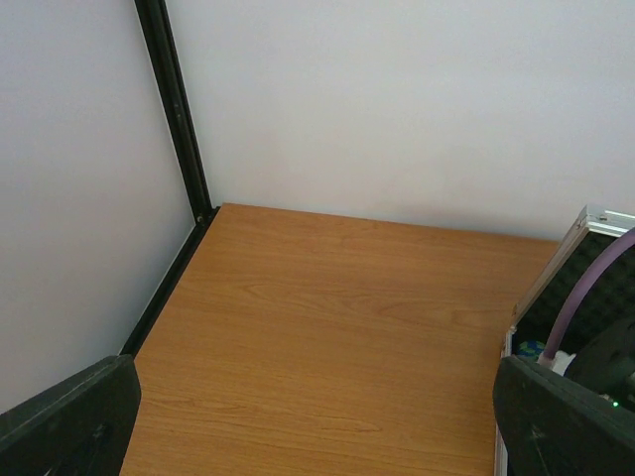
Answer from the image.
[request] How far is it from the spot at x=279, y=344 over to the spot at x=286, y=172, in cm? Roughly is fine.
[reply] 31 centimeters
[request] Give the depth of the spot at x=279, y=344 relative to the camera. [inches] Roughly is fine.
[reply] 21 inches
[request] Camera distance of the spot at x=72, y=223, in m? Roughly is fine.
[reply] 0.45 meters
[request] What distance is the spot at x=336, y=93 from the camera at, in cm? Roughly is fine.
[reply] 57 centimeters
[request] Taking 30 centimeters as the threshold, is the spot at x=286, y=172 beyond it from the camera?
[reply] yes
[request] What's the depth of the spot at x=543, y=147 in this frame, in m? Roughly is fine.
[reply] 0.57 meters
